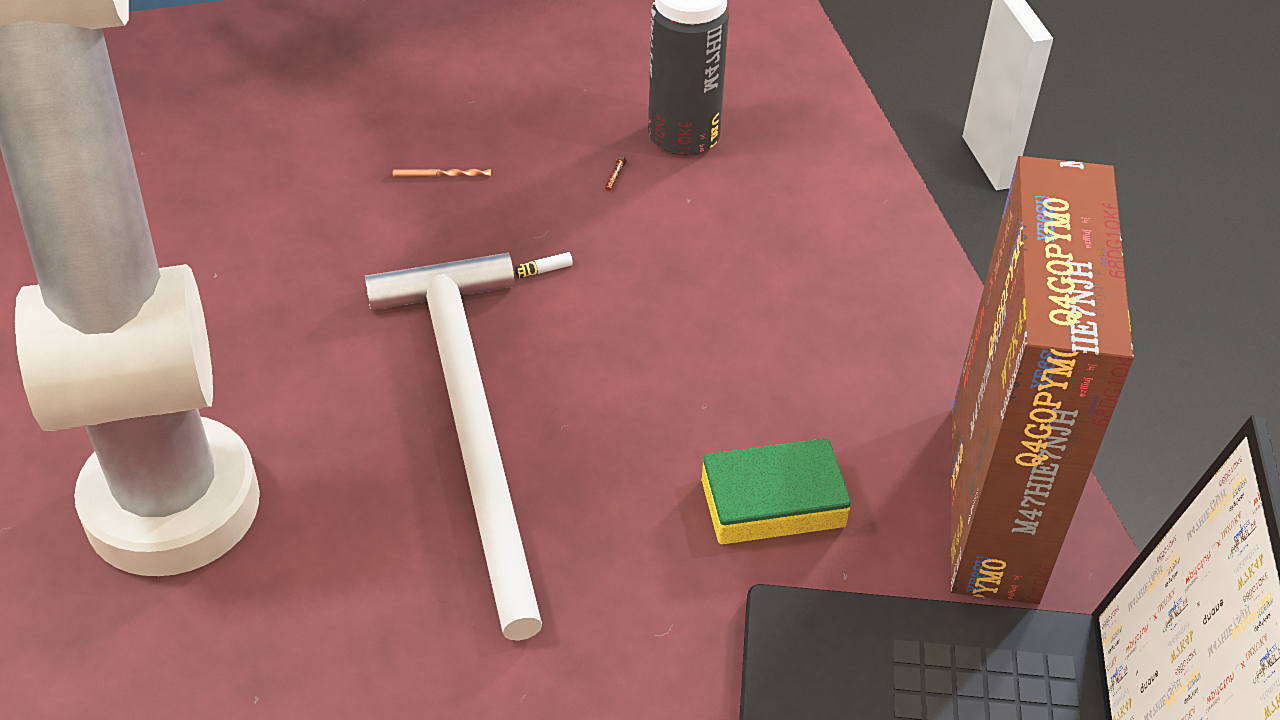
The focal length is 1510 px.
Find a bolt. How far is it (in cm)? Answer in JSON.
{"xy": [616, 171], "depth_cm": 124.9}
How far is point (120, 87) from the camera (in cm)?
132.3
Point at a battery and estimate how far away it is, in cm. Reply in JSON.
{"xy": [543, 265], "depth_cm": 116.7}
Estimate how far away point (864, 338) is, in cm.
113.3
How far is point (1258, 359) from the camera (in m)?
2.414
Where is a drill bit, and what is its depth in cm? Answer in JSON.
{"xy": [437, 172], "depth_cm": 124.7}
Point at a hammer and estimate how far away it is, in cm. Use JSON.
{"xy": [472, 417], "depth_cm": 104.0}
